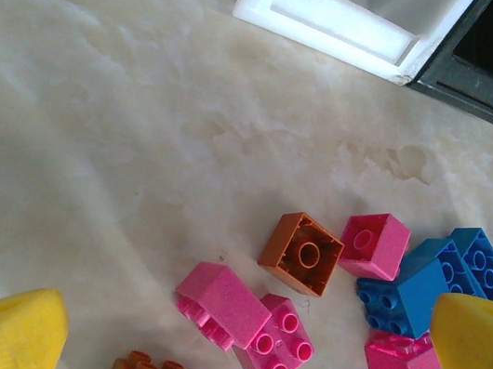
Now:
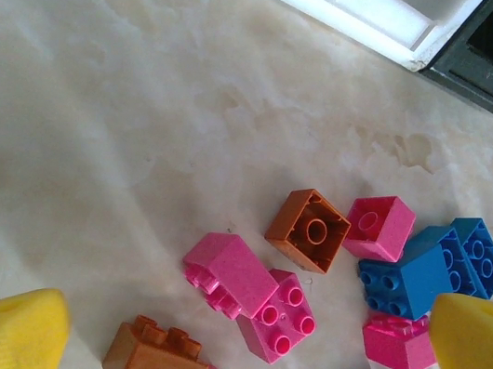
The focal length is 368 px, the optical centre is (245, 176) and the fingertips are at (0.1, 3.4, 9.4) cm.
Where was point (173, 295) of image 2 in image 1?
[168, 327]
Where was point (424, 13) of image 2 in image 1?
[406, 28]
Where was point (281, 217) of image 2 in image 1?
[273, 242]
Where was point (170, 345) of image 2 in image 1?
out of view
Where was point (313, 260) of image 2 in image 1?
[307, 284]
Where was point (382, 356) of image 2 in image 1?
out of view
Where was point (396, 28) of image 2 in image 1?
[379, 45]
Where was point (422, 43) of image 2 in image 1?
[407, 57]
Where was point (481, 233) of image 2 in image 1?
[481, 243]
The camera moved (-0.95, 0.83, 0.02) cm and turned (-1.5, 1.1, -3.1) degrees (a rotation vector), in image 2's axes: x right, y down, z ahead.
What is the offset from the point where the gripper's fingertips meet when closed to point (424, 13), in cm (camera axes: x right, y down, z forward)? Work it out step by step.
Same point in image 1: (406, 28)
Lens distortion: small
With the camera's turn undone = (406, 28) rotated by (1.5, -1.1, 3.1) degrees = (407, 27)
Shift in x = 407 − 424 = -17 px
Pixels from centre = 407 − 245 = 162 px
Depth = (focal length × move right − pixels from centre × move ahead) / shift = (368 × (-0.95) − 162 × 0.02) / (-17) = (-349.6 − 3.24) / (-17) = -352.84 / (-17) = 20.8 cm
Right of the camera ≈ 10.3 cm
Down from the camera ≈ -9.4 cm
From the fingertips = (right, down, depth) − fingertips = (10.3, -9.4, 20.8) − (0.1, 3.4, 9.4) = (10.2, -12.8, 11.4) cm
Between the fingers? no
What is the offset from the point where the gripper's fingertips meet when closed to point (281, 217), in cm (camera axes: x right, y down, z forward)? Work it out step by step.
Same point in image 1: (273, 242)
Lens distortion: small
With the camera's turn undone = (273, 242) rotated by (1.5, -1.1, 3.1) degrees = (262, 233)
Shift in x = 262 − 281 = -19 px
Pixels from centre = 262 − 245 = 17 px
Depth = (focal length × move right − pixels from centre × move ahead) / shift = (368 × (-0.95) − 17 × 0.02) / (-19) = (-349.6 − 0.34) / (-19) = -349.94 / (-19) = 18.4 cm
Right of the camera = (x − centre x) × depth / focal length = (281 − 245) × 18.4 / 368 = 1.8 cm
Down from the camera = (y − centre y) × depth / focal length = (217 − 176) × 18.4 / 368 = 2.0 cm
From the fingertips = (right, down, depth) − fingertips = (1.8, 2.0, 18.4) − (0.1, 3.4, 9.4) = (1.7, -1.4, 9.0) cm
Between the fingers? no
